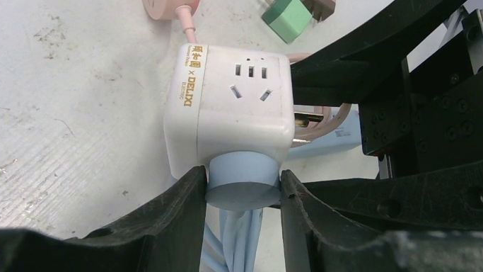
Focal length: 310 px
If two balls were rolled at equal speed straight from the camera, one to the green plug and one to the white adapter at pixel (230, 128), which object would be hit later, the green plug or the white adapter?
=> the green plug
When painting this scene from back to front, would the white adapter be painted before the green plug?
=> no
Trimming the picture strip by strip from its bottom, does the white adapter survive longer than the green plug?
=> no
